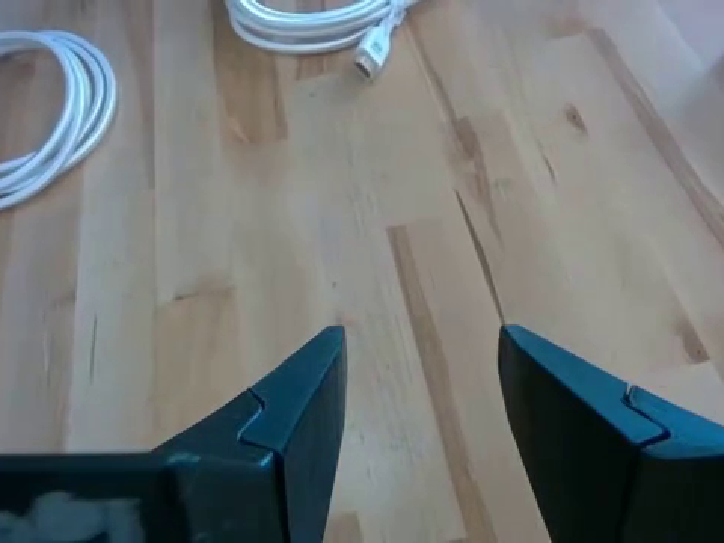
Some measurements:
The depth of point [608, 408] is 66 millimetres.
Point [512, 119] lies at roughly 290 millimetres from the camera.
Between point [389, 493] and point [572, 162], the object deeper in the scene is point [572, 162].
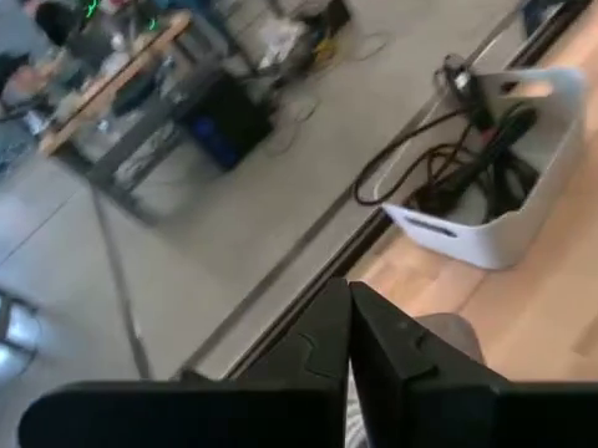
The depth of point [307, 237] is 1846 millimetres.
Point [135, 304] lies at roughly 2298 millimetres from the camera.
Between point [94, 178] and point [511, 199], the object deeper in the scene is point [94, 178].
